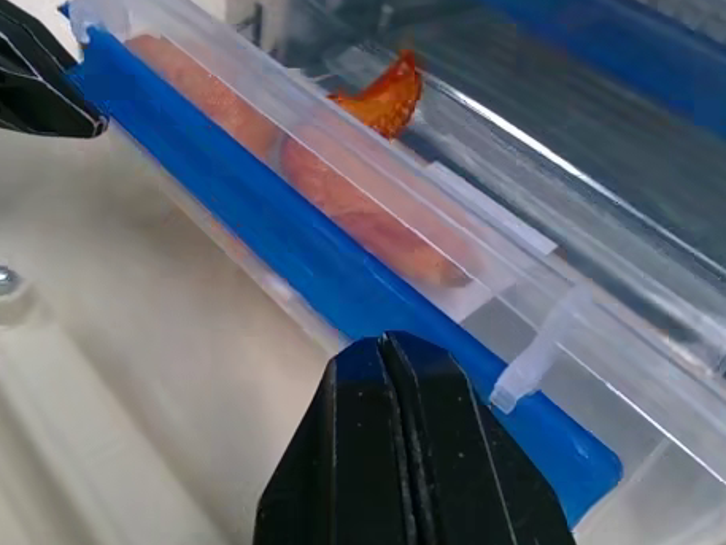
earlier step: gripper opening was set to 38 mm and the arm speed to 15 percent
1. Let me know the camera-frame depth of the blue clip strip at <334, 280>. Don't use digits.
Twelve centimetres.
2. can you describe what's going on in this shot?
a black gripper is close to a clear plastic container with a blue strip along its edge. inside or behind the clear plastic there are some pinkish, rounded items and an orange piece. a pale surface fills the lower left and there's more clear plastic at the upper right.
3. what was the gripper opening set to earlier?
38 mm
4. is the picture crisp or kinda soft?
kinda soft and smeary
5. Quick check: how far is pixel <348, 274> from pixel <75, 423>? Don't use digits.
Ten centimetres.
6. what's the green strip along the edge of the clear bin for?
the strip along the clear bin is actually blue, not green, and the photo doesn't make its purpose certain.
